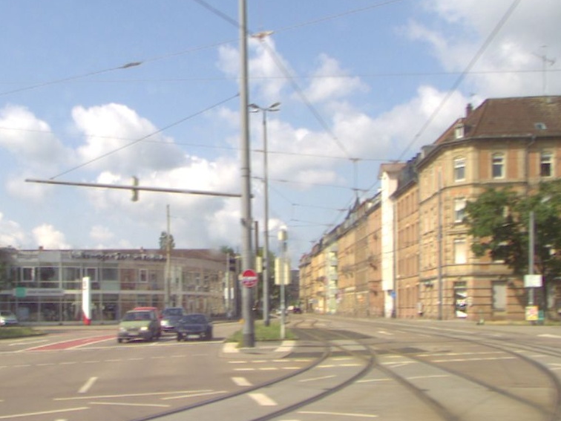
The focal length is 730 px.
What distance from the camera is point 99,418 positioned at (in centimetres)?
943

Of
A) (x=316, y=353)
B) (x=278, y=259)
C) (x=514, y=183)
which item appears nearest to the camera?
(x=316, y=353)

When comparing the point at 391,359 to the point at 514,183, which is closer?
the point at 391,359

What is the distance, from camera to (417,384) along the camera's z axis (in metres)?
14.3

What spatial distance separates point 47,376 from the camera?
15059 millimetres

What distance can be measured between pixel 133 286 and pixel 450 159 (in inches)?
1322

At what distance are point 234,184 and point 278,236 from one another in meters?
6.74

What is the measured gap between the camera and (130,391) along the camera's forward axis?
1246cm

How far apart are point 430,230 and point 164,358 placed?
56.0 metres

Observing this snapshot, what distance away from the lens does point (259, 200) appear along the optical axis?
49641 millimetres

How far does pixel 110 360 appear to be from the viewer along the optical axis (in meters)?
20.0

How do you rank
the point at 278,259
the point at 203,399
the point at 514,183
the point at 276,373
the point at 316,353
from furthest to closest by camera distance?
the point at 514,183 > the point at 278,259 > the point at 316,353 > the point at 276,373 > the point at 203,399

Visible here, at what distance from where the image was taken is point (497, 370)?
17820 millimetres

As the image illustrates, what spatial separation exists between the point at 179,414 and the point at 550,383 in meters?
8.22

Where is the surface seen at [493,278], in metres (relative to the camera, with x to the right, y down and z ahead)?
(18.17, 5.97, 67.59)

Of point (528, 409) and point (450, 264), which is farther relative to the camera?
point (450, 264)

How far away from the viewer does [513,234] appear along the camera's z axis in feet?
198

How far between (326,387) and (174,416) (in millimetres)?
4414

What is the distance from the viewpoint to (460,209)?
201ft

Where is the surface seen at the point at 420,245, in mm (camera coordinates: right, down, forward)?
(13891, 3653, 78181)

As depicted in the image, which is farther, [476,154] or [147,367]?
[476,154]

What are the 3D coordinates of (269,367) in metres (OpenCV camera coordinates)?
(-0.27, 3.77, 18.20)

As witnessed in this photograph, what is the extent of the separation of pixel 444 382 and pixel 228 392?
4.72m
